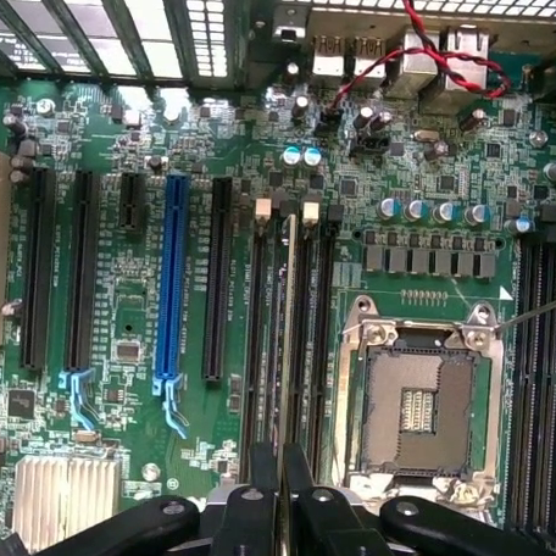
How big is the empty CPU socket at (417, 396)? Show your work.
Actual size ≈ 5.8 cm
Endpoints: (414, 475), (420, 349)
Apparent size = √((420 − 414)² + (475 − 349)²) = 126 px
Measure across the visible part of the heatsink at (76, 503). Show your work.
Actual size ≈ 4.6 cm
Endpoints: (14, 502), (119, 505)
Apparent size = √((119 − 14)² + (505 − 502)²) = 105 px
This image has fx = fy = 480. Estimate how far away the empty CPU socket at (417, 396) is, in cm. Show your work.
Depth = focal length × actual size ÷ apparent size = 480 × 5.8 ÷ 126 = 22.1 cm
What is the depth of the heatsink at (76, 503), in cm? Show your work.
Depth = focal length × actual size ÷ apparent size = 480 × 4.6 ÷ 105 = 21.0 cm
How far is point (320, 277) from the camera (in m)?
0.22
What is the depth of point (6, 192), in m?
0.21
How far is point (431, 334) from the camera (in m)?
0.22
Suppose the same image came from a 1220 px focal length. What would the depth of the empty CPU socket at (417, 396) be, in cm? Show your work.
Depth = focal length × actual size ÷ apparent size = 1220 × 5.8 ÷ 126 = 56.2 cm
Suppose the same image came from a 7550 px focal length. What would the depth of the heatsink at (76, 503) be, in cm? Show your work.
Depth = focal length × actual size ÷ apparent size = 7550 × 4.6 ÷ 105 = 330.8 cm
